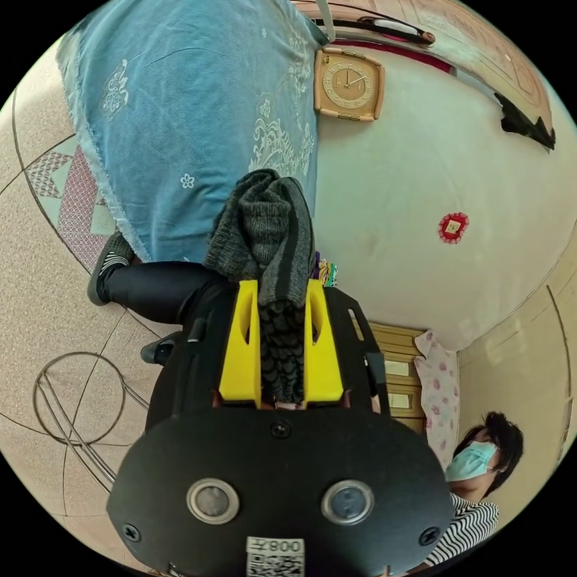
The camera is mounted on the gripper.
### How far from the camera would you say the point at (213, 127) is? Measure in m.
approx. 0.265 m

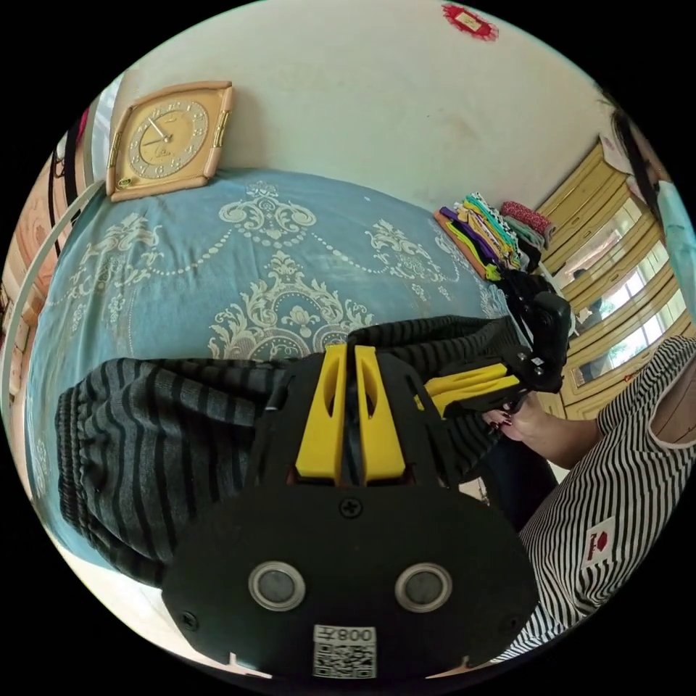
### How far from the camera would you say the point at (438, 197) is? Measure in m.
approx. 1.199 m

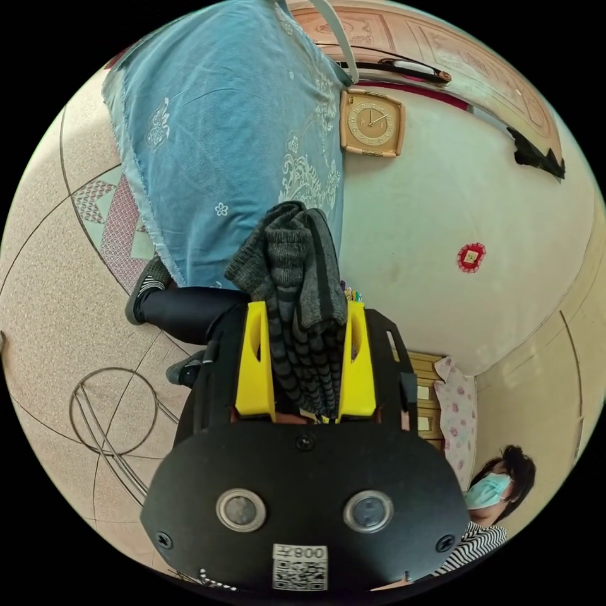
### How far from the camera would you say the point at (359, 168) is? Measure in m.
approx. 1.286 m

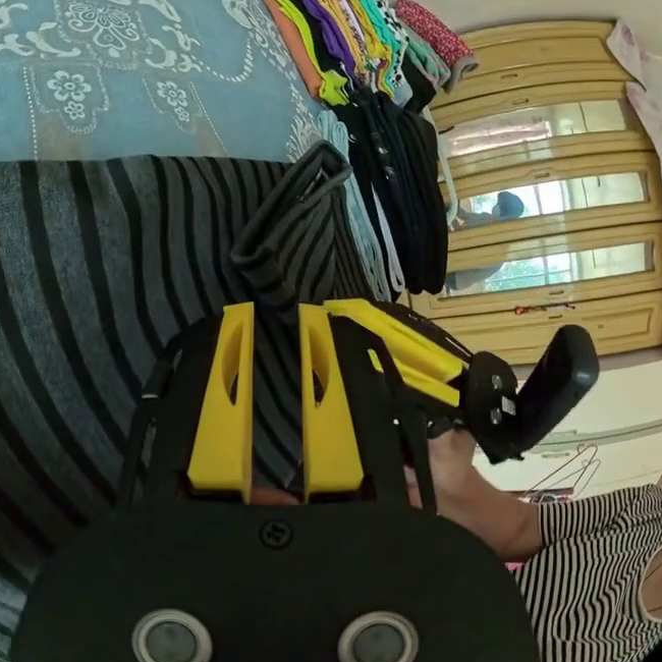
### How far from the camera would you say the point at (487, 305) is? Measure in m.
approx. 2.226 m

